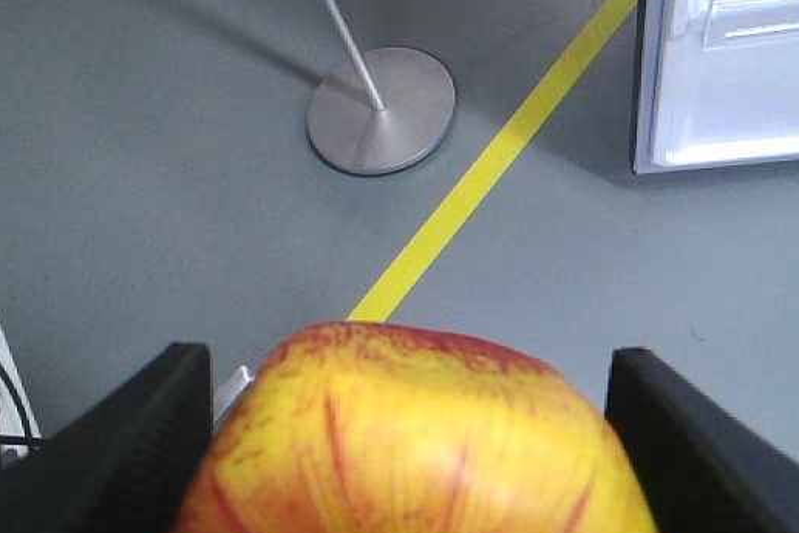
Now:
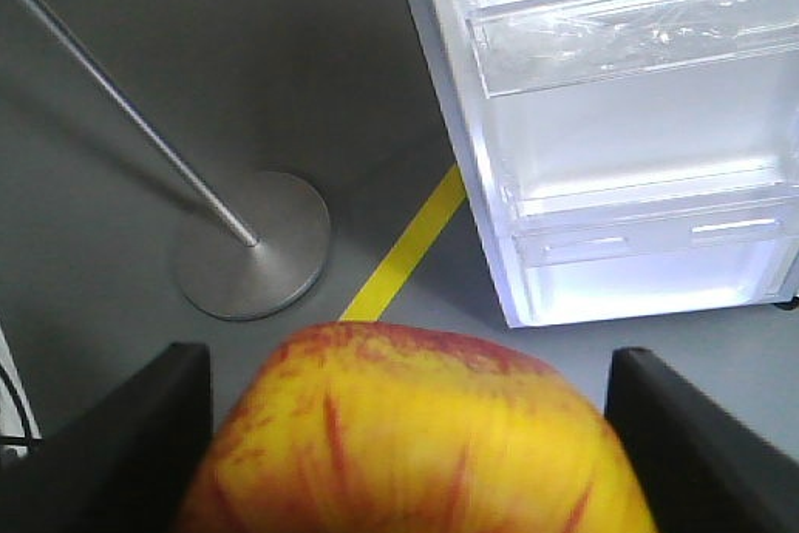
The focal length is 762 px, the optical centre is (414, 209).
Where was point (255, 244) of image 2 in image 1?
[382, 110]
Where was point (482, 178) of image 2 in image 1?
out of view
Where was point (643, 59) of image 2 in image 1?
out of view
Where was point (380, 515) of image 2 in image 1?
moved
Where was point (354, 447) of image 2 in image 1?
moved
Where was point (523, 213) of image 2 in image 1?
[701, 8]
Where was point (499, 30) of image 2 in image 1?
out of view
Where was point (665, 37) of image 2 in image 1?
out of view
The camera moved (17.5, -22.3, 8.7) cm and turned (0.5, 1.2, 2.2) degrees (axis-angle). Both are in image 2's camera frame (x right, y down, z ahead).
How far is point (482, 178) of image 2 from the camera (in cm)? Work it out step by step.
Match in image 1: out of view, so can't triangulate
Depth ≈ 68.2 cm
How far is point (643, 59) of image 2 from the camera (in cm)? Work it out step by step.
Match in image 1: out of view, so can't triangulate
Depth ≈ 47.4 cm
